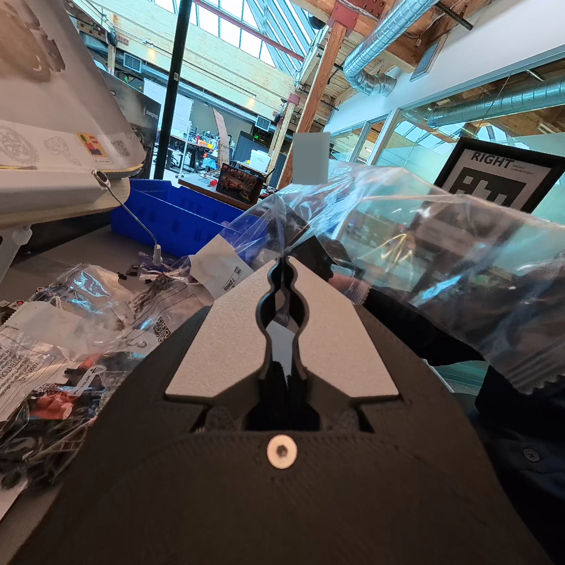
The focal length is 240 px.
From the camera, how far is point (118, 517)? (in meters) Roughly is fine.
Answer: 0.04 m
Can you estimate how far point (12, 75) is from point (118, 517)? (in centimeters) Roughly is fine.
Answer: 22 cm
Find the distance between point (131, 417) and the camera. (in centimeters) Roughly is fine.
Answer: 6 cm
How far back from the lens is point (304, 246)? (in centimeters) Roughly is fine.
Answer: 20 cm
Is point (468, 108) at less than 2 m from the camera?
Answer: no
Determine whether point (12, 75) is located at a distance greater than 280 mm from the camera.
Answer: no
